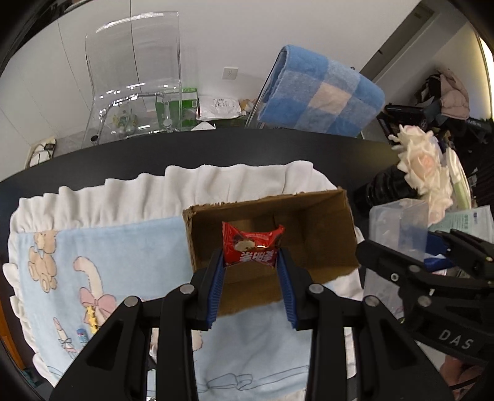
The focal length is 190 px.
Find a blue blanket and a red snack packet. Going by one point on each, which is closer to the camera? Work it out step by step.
Blue blanket: at (314, 93), depth ≈ 45.7 cm
Red snack packet: at (240, 245), depth ≈ 10.2 cm
Comparison: 10.2 < 45.7
Closer: red snack packet
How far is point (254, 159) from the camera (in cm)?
33.8
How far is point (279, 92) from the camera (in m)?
0.448
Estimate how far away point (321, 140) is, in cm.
40.3
